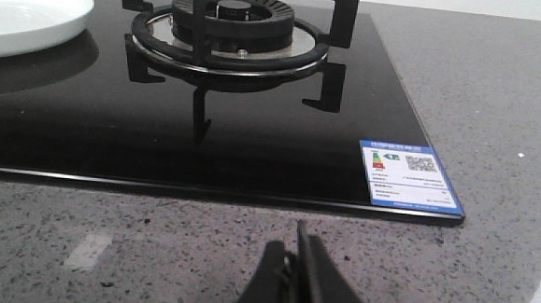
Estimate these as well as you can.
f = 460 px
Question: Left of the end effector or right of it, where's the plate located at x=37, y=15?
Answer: Should be left.

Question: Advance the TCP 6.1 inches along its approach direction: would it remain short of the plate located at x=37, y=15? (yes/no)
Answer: Yes

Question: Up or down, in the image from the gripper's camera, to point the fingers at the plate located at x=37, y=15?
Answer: Up, toward the plate located at x=37, y=15.

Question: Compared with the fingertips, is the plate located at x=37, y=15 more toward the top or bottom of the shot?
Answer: The plate located at x=37, y=15 is nearer the top of the shot than the fingertips.

